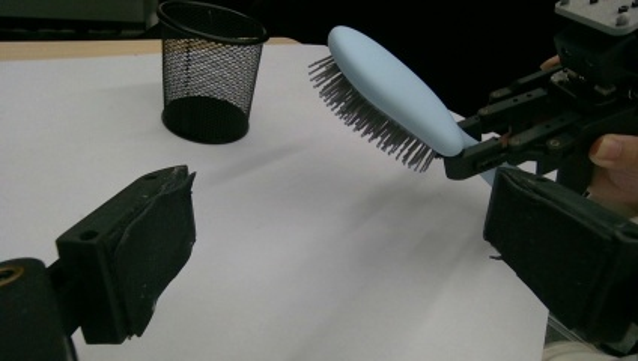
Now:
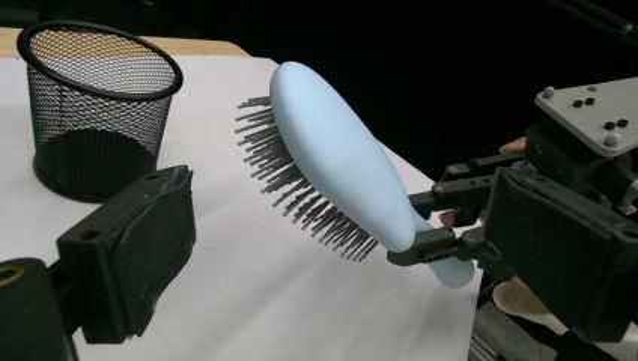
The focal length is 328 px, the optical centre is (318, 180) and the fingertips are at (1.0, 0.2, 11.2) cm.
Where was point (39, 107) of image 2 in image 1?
[169, 63]
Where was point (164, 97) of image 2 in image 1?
[256, 43]
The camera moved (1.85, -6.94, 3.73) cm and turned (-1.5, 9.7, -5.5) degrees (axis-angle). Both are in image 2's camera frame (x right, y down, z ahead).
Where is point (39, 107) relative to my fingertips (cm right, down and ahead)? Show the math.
Same point in image 1: (169, 63)
Lens distortion: small
With the camera's turn undone = (169, 63) rotated by (1.5, -9.7, 5.5) degrees = (108, 23)
Shift in y = 23 - 107 = -84 px
Pixels from centre = 23 - 180 = -157 px
Depth = (focal length × move down - pixels from centre × move ahead) / shift = (328 × (-6.94) - (-157) × 3.73) / (-84) = (-2276.32 - (-585.61)) / (-84) = -1690.71 / (-84) = 20.1 cm
Right of the camera ≈ -17.3 cm
Down from the camera ≈ -4.6 cm
Offset = (right, down, depth) - fingertips = (-17.3, -4.6, 20.1) - (1.0, 0.2, 11.2) = (-18.3, -4.8, 8.9) cm
If I closed now, would that point be between the fingertips? no
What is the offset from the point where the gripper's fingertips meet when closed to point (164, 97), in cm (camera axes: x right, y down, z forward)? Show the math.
Same point in image 1: (256, 43)
Lens distortion: small
With the camera's turn undone = (256, 43) rotated by (1.5, -9.7, 5.5) degrees = (210, 18)
Shift in y = 18 - 97 = -79 px
Pixels from centre = 18 - 180 = -162 px
Depth = (focal length × move down - pixels from centre × move ahead) / shift = (328 × (-6.94) - (-162) × 3.73) / (-79) = (-2276.32 - (-604.26)) / (-79) = -1672.06 / (-79) = 21.2 cm
Right of the camera = (x - centre x) × depth / focal length = (164 - 318) × 21.2 / 328 = -10.0 cm
Down from the camera = (y - centre y) × depth / focal length = (97 - 180) × 21.2 / 328 = -5.4 cm
Offset = (right, down, depth) - fingertips = (-10.0, -5.4, 21.2) - (1.0, 0.2, 11.2) = (-11.0, -5.6, 10.0) cm
If I closed now, would that point be between the fingertips? no
